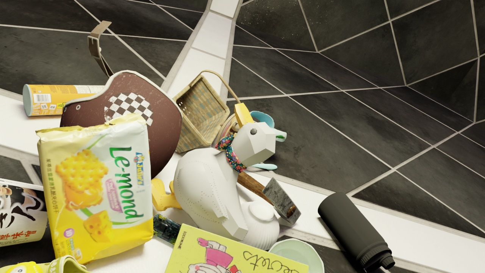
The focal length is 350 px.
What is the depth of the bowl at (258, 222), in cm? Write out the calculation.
Edge pixels: (260, 201), (260, 249)
Physical size across the line of sight ~ 10.3 cm
Size in pixels = 249 - 201 = 48 px
Depth = focal length * physical size / size in pixels = 350 * 10.3 / 48 = 75.1 cm
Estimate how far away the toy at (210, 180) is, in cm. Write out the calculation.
Edge pixels: (243, 103), (195, 223)
Physical size across the line of sight ~ 25.2 cm
Size in pixels = sqrt((243 - 195)**2 + (223 - 103)**2) = 129 px
Depth = focal length * physical size / size in pixels = 350 * 25.2 / 129 = 68.4 cm
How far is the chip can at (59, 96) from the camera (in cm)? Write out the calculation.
Edge pixels: (22, 88), (101, 90)
Physical size across the line of sight ~ 20.2 cm
Size in pixels = sqrt((101 - 22)**2 + (90 - 88)**2) = 79 px
Depth = focal length * physical size / size in pixels = 350 * 20.2 / 79 = 89.5 cm
